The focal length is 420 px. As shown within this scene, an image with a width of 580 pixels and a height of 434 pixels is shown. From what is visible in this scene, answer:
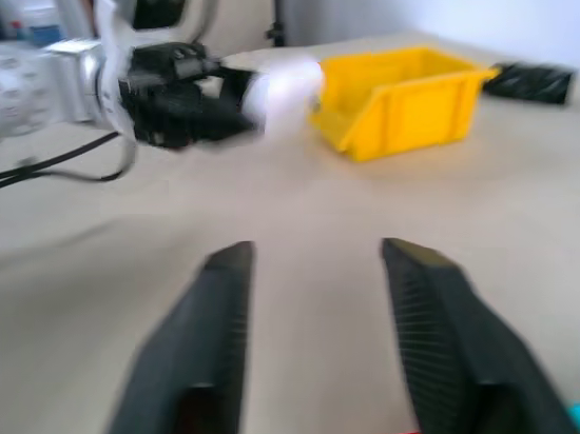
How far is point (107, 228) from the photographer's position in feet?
1.213

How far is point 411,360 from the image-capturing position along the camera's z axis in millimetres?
78

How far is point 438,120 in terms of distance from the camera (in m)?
0.467

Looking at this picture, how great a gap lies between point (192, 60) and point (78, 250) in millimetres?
190

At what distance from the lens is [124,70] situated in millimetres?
254

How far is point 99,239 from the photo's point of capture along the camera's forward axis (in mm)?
357

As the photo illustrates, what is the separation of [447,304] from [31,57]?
0.302 meters

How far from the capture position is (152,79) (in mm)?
252

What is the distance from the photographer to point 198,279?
0.078m

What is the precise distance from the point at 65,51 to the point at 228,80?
110 millimetres

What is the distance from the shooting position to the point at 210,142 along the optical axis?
261mm

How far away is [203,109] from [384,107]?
0.236 m

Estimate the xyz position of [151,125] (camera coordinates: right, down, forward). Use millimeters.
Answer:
(-87, -57, 265)

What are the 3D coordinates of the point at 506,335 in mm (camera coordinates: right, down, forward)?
(33, 18, 63)

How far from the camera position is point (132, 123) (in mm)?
271

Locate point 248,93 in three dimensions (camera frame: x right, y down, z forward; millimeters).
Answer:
(-26, -76, 259)
